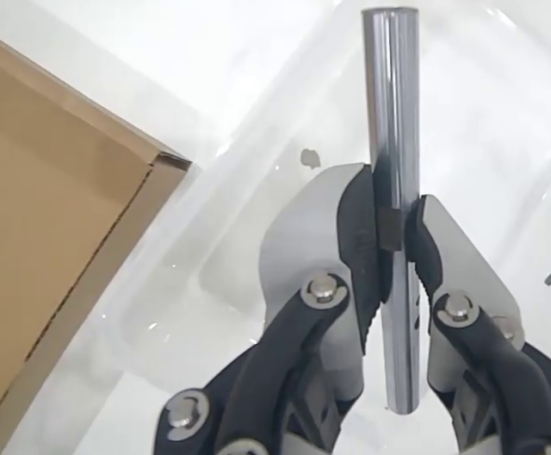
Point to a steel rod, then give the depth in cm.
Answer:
(394,158), 11.3 cm

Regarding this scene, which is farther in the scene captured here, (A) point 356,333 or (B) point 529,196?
(B) point 529,196

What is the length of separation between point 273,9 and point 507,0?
0.557 ft

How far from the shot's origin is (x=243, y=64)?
0.260 m

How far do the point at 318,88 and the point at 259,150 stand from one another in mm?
55

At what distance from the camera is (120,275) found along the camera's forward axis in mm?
267

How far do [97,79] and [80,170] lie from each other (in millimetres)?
54

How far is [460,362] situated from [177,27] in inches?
9.92

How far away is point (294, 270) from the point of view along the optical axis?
0.102 m

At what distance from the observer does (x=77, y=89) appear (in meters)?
0.259

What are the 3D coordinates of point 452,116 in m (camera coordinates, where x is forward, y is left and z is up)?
(0.266, -0.121, 0.077)

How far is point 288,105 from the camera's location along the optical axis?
10.34 inches

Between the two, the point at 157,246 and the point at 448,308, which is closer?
the point at 448,308

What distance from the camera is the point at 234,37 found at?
259 mm

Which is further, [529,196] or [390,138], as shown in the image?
[529,196]

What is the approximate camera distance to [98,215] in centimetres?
26.6

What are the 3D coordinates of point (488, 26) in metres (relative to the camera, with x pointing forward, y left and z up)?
(0.262, -0.149, 0.144)

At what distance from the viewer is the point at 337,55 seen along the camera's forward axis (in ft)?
0.857
